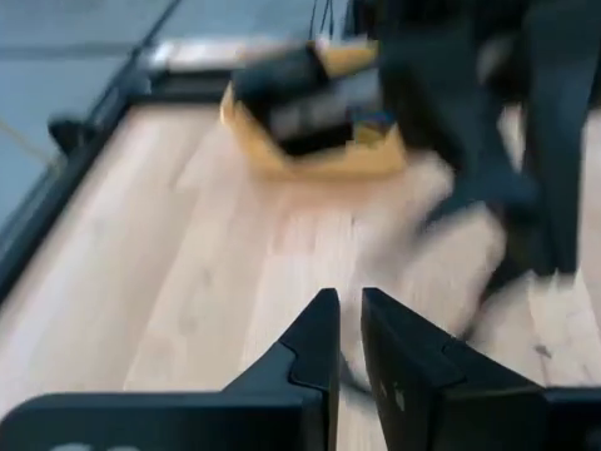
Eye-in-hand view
the spot at [477, 363] depth (from camera) (millimeters)	64
depth of the spot at [296, 264] (millimeters)	383
the spot at [554, 34] distance from the spot at [5, 19] (millimeters)	4089
estimated depth of the spot at [560, 377] (millimeters)	289
estimated 3D distance, the spot at [296, 264] to the spot at [551, 249] (millimeters)	285
